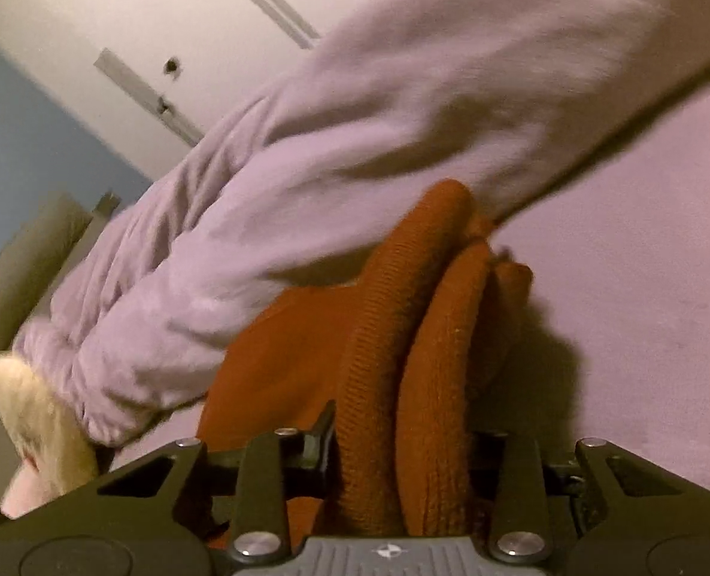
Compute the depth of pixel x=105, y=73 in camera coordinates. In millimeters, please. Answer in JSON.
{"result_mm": 1906}
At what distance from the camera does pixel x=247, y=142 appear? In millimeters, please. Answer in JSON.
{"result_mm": 467}
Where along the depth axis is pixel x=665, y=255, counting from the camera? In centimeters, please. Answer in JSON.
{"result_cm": 17.3}
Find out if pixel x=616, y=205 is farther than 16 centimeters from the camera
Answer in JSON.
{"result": true}
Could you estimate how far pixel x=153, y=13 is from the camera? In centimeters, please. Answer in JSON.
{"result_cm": 170.0}
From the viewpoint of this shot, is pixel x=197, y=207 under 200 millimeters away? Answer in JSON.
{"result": false}
